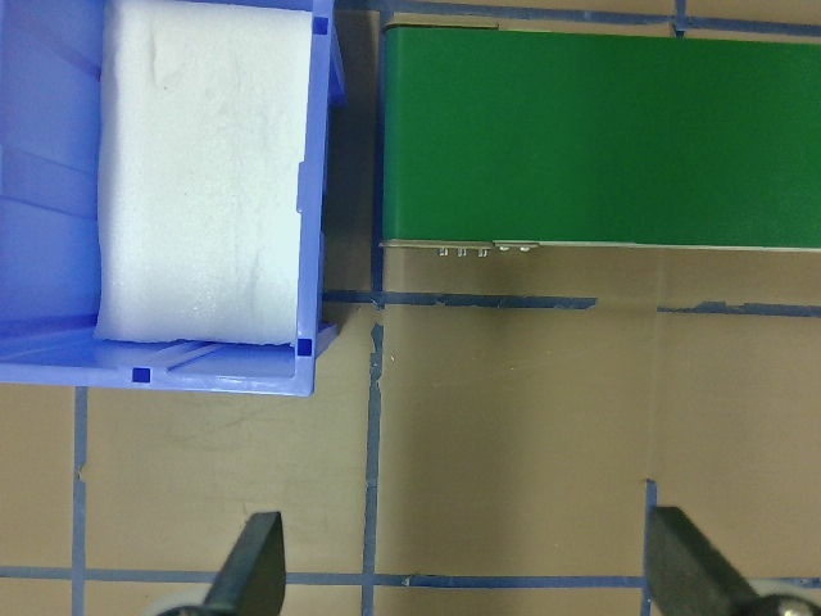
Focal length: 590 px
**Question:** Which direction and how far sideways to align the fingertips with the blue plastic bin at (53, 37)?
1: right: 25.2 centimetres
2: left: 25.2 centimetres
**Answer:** 2

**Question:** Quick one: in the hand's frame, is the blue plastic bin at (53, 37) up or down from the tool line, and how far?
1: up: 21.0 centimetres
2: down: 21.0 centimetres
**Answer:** 1

